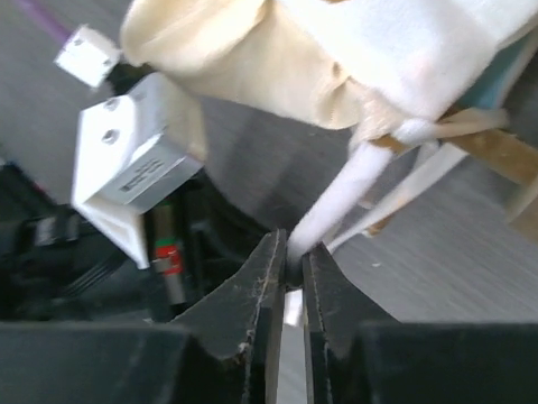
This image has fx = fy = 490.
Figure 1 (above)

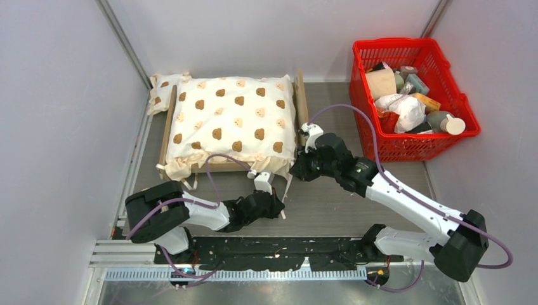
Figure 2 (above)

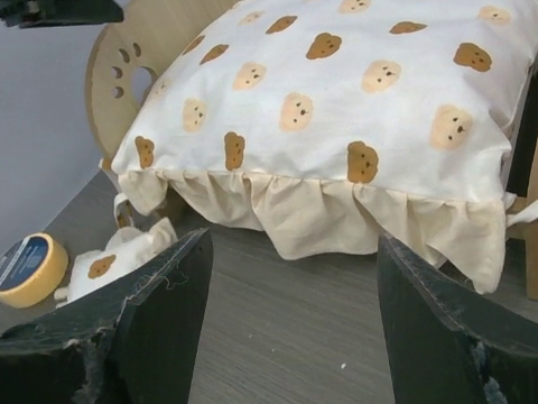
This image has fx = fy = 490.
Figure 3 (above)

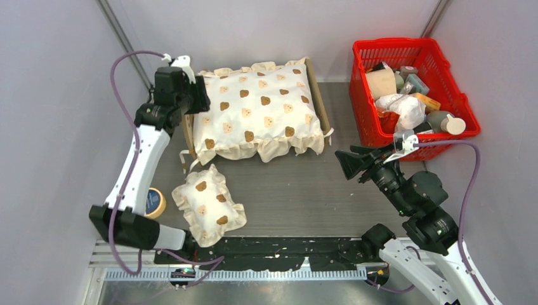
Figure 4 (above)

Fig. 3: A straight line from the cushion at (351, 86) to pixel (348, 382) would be 27.9 centimeters long.
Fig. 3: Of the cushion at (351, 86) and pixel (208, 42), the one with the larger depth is pixel (208, 42).
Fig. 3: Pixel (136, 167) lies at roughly 58.5 centimeters from the camera.
